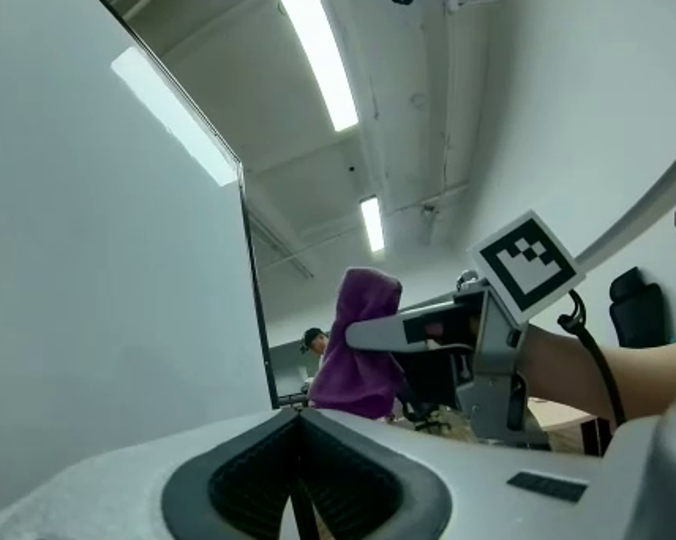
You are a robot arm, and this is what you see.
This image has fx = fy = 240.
camera depth of the spot at pixel column 447, row 286 = 4.388 m
dist the cloth @ column 360, row 382 to the spot at pixel column 248, row 333 = 0.184 m
